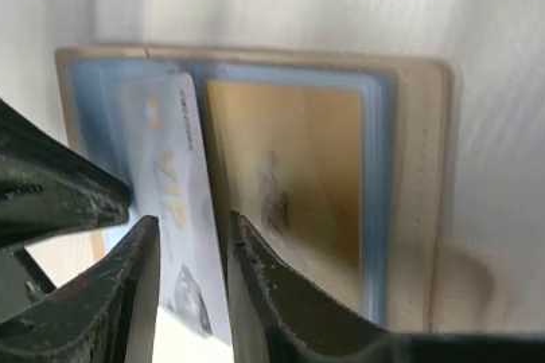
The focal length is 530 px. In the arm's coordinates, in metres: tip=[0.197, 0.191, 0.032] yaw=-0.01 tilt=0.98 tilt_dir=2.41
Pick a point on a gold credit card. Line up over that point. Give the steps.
Gold credit card: pixel (283, 143)
Spot straight below the gripper: (250, 206)
Error right in the picture ≈ 0.012 m
Error up in the picture ≈ 0.023 m
Picture right, in the arm's axes = (cos(yaw), sin(yaw)) = (cos(-0.01), sin(-0.01)) = (1.000, -0.010)
Picture up, in the arm's axes = (-sin(yaw), cos(yaw)) = (0.010, 1.000)
Move = error right × picture right + error up × picture up = 0.012 × (1.000, -0.010) + 0.023 × (0.010, 1.000) = (0.012, 0.023) m
New position = tip + move = (0.197, 0.191) + (0.012, 0.023) = (0.209, 0.214) m
Distance to move = √(0.012² + 0.023²) = 0.026 m
Lined up already (within 0.02 m)? 0.026 ≥ 0.02, so no
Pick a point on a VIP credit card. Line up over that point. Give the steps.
VIP credit card: pixel (167, 163)
Spot straight below the gripper: (250, 206)
Error right in the picture ≈ -0.030 m
Error up in the picture ≈ 0.009 m
Picture right, in the arm's axes = (cos(yaw), sin(yaw)) = (cos(-0.01), sin(-0.01)) = (1.000, -0.010)
Picture up, in the arm's axes = (-sin(yaw), cos(yaw)) = (0.010, 1.000)
Move = error right × picture right + error up × picture up = -0.030 × (1.000, -0.010) + 0.009 × (0.010, 1.000) = (-0.030, 0.009) m
New position = tip + move = (0.197, 0.191) + (-0.030, 0.009) = (0.167, 0.200) m
Distance to move = √((-0.030)² + 0.009²) = 0.031 m
Lined up already (within 0.02 m)? 0.031 ≥ 0.02, so no
